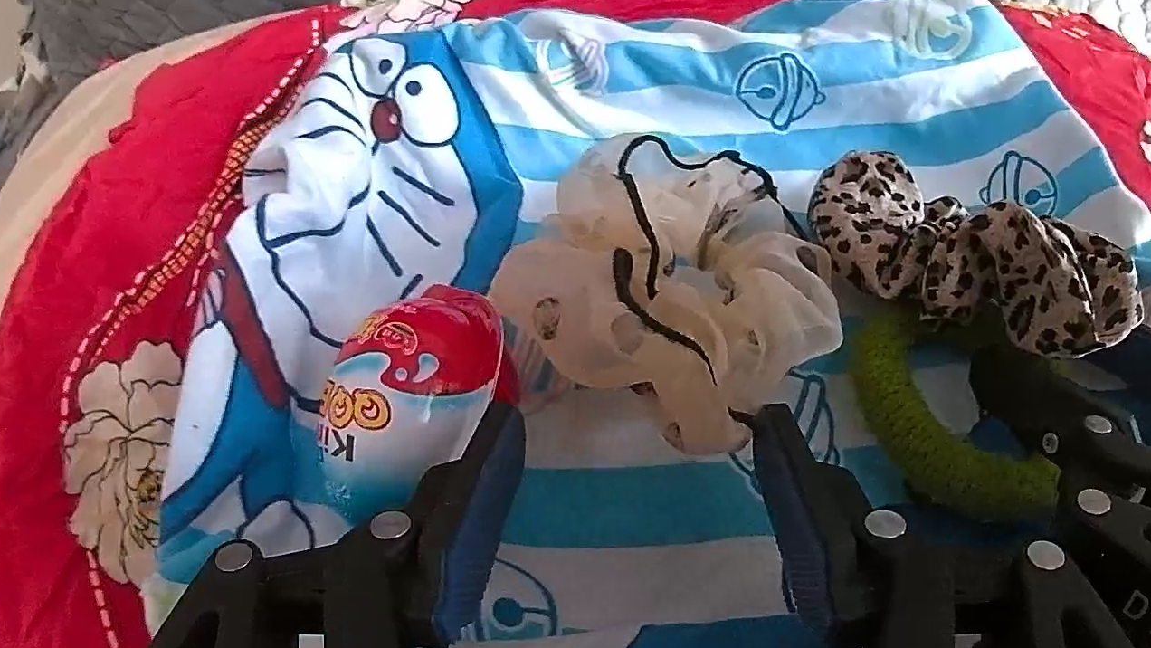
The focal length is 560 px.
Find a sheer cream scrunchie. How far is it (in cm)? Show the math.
Position in the image: (670, 277)
Edges: (563, 176), (778, 385)
Apparent size = sqrt((778 - 563)^2 + (385 - 176)^2) = 300 px
True size: about 7.8 cm
Depth = focal length * true size / apparent size = 560 * 7.8 / 300 = 14.6 cm
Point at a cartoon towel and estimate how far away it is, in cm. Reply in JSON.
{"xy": [634, 595], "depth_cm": 12.1}
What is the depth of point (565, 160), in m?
0.22
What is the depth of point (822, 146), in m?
0.22
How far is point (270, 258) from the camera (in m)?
0.13
